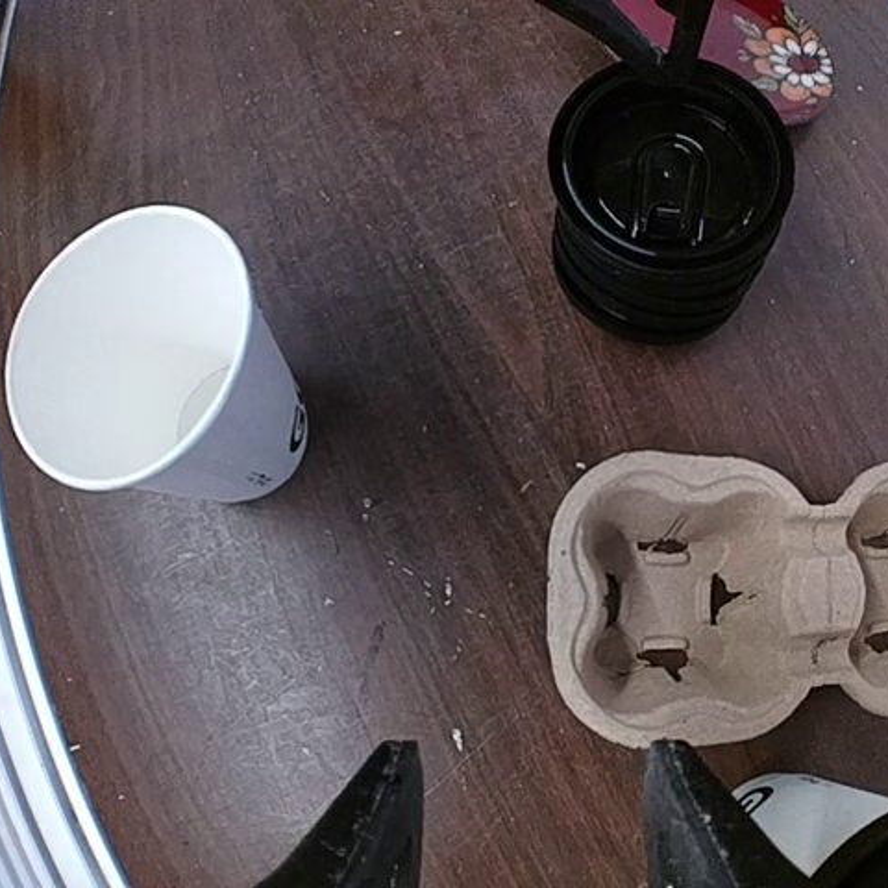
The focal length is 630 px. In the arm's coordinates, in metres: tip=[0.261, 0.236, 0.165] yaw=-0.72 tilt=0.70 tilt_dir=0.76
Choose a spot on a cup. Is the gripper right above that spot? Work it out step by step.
Cup: pixel (150, 380)
Spot straight below the gripper: (503, 683)
Offset right in the picture ≈ -0.142 m
Offset up in the picture ≈ 0.112 m
Picture right, in the arm's axes = (cos(yaw), sin(yaw)) = (cos(-0.72), sin(-0.72)) = (0.752, -0.659)
Picture up, in the arm's axes = (-sin(yaw), cos(yaw)) = (0.659, 0.752)
Move = offset right × picture right + offset up × picture up = -0.142 × (0.752, -0.659) + 0.112 × (0.659, 0.752) = (-0.033, 0.178) m
Goal = tip + move = (0.261, 0.236) + (-0.033, 0.178) = (0.228, 0.414) m
Distance to move = √((-0.033)² + 0.178²) = 0.181 m
Lined up (within 0.02 m)? 0.181 ≥ 0.02, so no
